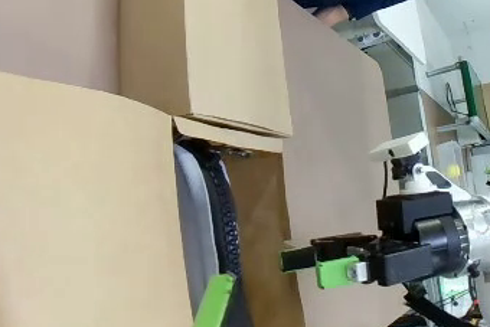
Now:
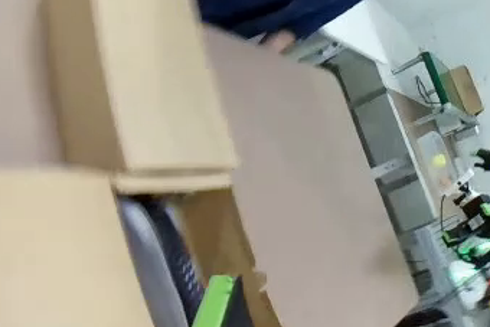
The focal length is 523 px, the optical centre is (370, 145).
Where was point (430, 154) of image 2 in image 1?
[446, 163]
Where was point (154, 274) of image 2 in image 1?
[195, 229]
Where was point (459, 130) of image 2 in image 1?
[477, 145]
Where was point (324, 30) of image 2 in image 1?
[375, 17]
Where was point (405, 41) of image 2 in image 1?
[443, 45]
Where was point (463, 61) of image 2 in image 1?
out of view
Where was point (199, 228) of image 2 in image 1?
[236, 189]
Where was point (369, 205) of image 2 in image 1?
hidden
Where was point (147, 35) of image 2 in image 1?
out of view
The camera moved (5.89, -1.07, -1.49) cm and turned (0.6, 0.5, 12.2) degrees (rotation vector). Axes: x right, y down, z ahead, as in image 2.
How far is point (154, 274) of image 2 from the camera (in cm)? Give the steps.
In image 1: (195, 229)
Lens distortion: too large to triangulate
Depth by eye ≈ 41.2 cm
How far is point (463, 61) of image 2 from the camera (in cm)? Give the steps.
In image 1: out of view, so can't triangulate
Depth by eye ≈ 348.4 cm
